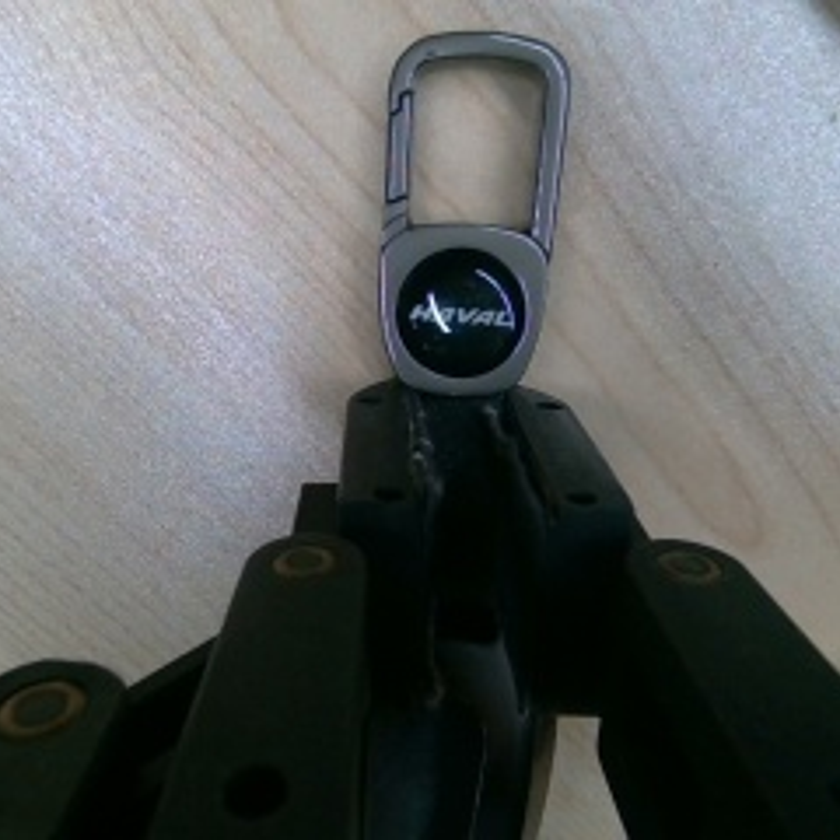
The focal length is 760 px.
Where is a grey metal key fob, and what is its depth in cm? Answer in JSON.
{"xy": [463, 264], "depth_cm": 7.9}
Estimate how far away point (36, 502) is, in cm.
11.2
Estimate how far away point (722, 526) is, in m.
0.111
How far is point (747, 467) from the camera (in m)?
0.108
